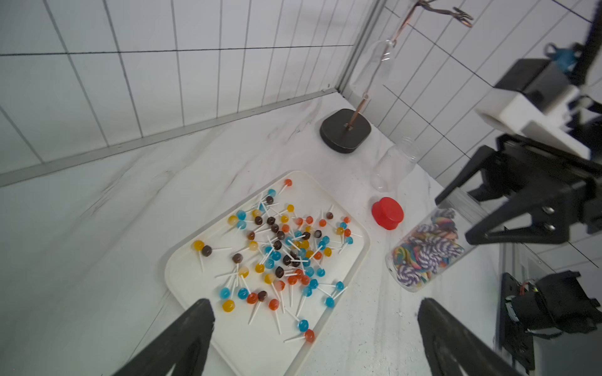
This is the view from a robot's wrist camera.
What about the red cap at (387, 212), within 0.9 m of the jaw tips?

Yes

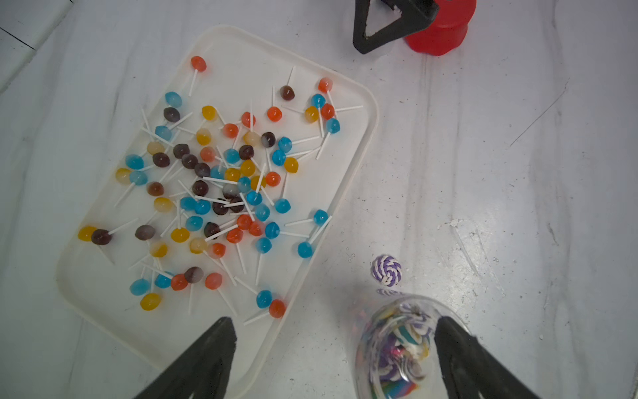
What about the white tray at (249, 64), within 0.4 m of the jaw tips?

Yes

